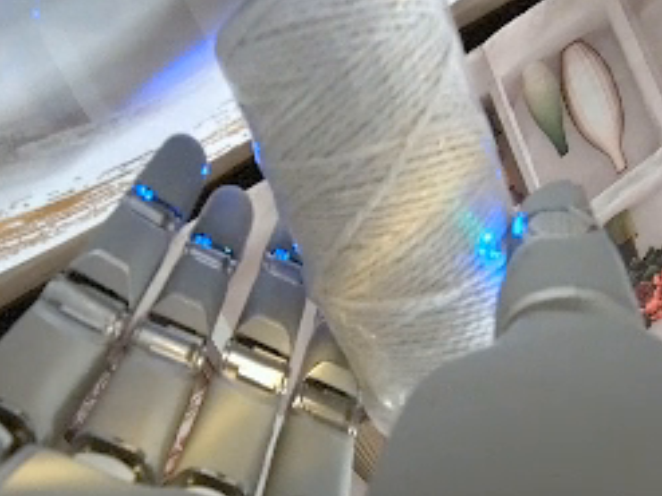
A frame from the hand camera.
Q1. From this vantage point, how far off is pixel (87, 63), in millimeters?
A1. Looks like 128 millimeters.

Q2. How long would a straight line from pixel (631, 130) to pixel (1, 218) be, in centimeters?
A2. Around 61 centimeters, point to point.

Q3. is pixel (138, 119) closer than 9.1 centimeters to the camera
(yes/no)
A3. No

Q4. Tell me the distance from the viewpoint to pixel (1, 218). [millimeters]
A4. 181 millimeters or so.

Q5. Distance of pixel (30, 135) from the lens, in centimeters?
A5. 14 centimeters from the camera.

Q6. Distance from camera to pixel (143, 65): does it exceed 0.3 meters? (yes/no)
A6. No

